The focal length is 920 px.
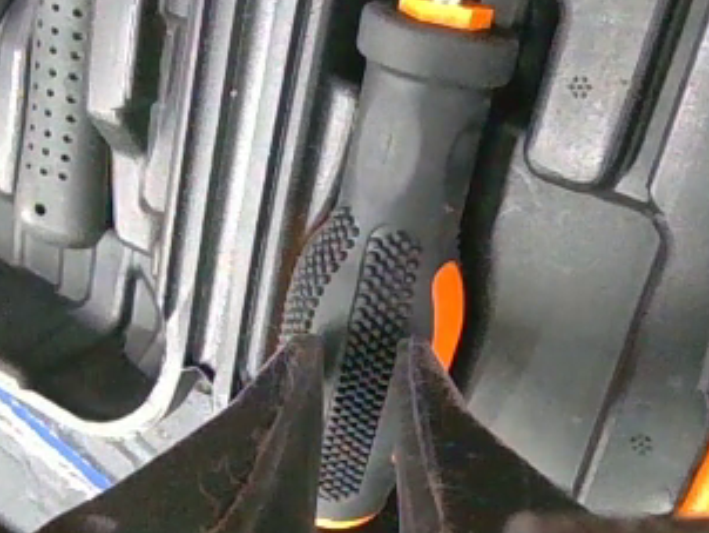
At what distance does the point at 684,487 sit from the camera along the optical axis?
142 mm

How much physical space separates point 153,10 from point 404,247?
0.233 feet

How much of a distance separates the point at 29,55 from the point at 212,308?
0.071 m

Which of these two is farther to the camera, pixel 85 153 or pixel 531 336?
pixel 85 153

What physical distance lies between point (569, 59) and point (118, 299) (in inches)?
4.98

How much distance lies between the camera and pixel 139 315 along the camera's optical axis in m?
0.214

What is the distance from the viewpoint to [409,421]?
0.109 metres

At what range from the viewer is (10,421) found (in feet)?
0.852

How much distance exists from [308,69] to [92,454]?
13.9 cm

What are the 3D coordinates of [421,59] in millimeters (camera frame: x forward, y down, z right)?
(131, -30, 10)

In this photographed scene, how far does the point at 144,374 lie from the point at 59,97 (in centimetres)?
6.4

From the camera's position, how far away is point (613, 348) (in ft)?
0.468

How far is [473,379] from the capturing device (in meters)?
0.162

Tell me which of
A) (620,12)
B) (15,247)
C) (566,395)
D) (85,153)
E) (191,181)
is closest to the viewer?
(620,12)

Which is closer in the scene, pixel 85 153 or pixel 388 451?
pixel 388 451

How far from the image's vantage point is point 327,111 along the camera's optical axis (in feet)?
0.506

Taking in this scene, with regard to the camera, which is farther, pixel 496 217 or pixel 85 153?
pixel 85 153

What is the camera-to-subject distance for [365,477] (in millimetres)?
162

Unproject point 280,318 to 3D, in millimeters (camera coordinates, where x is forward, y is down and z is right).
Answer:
(173, 10, -14)

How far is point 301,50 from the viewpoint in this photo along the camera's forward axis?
0.152 m

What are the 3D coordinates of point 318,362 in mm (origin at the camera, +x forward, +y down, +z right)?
(135, 14, -5)

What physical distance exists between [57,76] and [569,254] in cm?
11.4

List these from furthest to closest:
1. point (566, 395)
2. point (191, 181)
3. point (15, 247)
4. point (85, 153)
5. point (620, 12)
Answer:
point (15, 247) → point (85, 153) → point (191, 181) → point (566, 395) → point (620, 12)
